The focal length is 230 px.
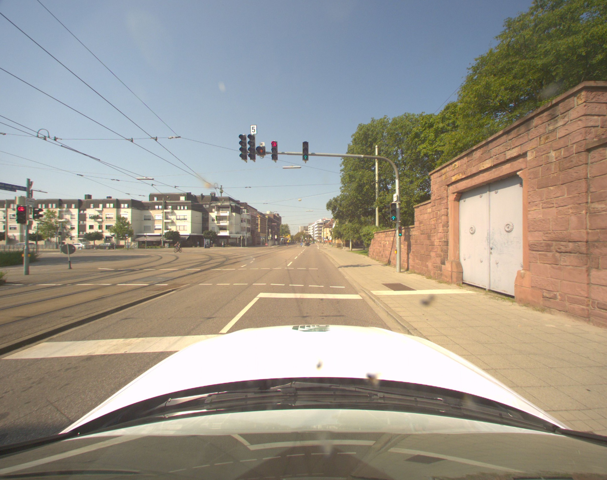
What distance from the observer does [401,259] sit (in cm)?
1019

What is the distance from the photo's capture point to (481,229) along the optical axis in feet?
21.0

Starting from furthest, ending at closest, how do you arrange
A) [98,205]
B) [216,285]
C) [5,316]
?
[98,205], [216,285], [5,316]

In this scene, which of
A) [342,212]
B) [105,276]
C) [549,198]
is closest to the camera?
[549,198]

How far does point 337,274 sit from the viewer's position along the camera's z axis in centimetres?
1075

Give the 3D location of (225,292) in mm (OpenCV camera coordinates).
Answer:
(-2528, 1631, 7002)

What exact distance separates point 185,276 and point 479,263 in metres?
11.2

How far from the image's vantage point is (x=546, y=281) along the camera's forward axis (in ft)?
14.1

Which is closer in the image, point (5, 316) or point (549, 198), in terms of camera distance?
point (549, 198)

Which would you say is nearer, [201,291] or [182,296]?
[182,296]

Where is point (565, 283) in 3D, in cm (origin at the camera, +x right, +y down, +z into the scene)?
(451, 78, 397)

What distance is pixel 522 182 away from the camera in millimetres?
4889

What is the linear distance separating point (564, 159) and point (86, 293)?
40.3 feet

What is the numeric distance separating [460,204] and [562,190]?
328 centimetres

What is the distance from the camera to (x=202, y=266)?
14.9 meters

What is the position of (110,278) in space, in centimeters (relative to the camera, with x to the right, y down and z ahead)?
(-869, 174, 1001)

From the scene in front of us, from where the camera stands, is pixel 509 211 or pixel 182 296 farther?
pixel 182 296

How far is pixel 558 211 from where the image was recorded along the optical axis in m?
4.09

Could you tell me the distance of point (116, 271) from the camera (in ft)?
41.2

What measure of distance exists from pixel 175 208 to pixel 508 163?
229 ft

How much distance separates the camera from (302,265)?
14510mm

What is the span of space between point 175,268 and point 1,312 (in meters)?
8.48

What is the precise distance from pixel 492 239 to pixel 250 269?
34.4ft
